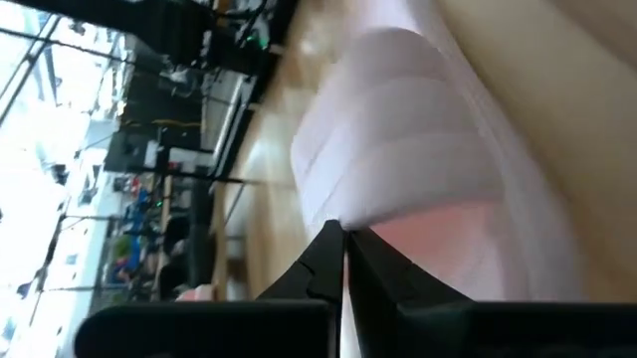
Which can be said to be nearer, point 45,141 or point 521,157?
point 521,157

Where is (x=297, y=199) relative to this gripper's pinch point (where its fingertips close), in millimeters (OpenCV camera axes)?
(-36, 0, 244)

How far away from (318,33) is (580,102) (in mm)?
288

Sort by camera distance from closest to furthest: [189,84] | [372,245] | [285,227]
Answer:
[372,245], [285,227], [189,84]

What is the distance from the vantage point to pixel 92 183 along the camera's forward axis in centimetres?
377.6

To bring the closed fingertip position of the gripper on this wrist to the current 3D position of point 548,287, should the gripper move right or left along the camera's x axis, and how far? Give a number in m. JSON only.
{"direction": "right", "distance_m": 0.075}

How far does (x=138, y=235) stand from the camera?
354.3 cm

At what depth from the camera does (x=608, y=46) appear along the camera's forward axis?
116 mm

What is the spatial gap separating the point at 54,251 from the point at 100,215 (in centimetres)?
55.3

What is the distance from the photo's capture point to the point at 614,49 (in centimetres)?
11.5

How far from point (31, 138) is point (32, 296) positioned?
1717 mm

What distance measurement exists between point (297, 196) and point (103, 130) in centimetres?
452.4

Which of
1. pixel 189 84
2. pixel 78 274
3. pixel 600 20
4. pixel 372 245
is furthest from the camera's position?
pixel 189 84

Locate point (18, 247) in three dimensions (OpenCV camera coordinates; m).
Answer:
(-3.202, 0.694, 3.385)

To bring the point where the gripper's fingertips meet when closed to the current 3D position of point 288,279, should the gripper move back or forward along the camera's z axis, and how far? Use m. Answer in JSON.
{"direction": "back", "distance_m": 0.043}

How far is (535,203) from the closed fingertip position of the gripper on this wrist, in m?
0.08

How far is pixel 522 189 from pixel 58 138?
188.17 inches

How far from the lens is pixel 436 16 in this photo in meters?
0.20

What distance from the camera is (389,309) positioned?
58 mm

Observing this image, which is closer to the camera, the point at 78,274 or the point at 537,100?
the point at 537,100

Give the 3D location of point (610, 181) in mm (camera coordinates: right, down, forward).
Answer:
(101, 0, 111)

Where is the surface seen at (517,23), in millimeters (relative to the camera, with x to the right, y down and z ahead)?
(92, -74, 149)

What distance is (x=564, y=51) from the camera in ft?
0.42

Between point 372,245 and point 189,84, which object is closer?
point 372,245

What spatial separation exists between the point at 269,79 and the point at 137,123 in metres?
4.50

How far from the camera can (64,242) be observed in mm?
3544

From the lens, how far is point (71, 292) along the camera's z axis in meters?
3.48
